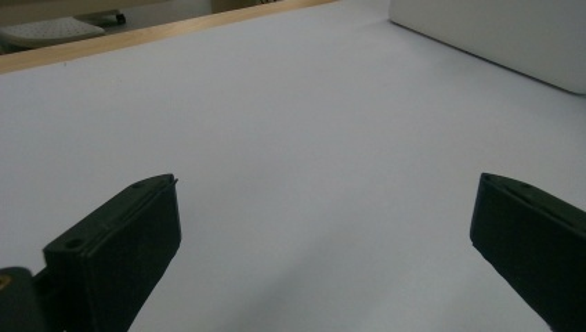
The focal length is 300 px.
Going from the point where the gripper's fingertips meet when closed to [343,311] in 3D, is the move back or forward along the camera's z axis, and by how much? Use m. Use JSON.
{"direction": "forward", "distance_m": 0.034}

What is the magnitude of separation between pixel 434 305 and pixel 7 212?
24.5 cm

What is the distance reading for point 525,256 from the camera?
0.071 metres

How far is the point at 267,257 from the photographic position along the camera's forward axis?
0.165 meters

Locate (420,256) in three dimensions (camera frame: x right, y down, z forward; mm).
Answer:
(73, 52, 172)

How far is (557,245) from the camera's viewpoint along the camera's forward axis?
0.064 metres

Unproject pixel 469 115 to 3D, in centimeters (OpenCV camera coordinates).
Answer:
(16.4, -4.7, 27.9)

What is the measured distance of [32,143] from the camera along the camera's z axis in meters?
0.217

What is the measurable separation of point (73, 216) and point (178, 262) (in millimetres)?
73

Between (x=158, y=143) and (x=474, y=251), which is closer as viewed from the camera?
(x=474, y=251)

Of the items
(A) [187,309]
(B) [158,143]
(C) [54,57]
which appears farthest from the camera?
(C) [54,57]

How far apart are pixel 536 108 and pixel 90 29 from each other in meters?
1.828

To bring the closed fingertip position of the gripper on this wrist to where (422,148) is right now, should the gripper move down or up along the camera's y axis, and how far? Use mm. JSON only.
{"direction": "up", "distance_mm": 21}

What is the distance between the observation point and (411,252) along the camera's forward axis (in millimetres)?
173

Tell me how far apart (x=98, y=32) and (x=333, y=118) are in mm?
1715

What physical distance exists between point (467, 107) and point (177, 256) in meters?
0.284

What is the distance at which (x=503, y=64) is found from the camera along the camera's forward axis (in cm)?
34.9

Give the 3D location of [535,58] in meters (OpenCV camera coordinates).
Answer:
(0.264, -0.117, 0.324)

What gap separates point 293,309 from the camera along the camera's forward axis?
0.147 m

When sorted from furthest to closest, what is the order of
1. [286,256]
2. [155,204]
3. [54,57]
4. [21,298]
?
[54,57]
[286,256]
[155,204]
[21,298]

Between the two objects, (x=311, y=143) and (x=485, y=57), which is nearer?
(x=311, y=143)

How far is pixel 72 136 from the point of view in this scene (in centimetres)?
22.4

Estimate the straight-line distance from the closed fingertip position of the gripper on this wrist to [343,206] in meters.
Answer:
0.086

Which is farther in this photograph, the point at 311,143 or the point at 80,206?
the point at 311,143

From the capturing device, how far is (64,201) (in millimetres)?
183

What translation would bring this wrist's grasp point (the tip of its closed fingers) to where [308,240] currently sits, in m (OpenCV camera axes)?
(-0.001, 0.036, 0.061)

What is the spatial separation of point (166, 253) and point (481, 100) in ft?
1.070
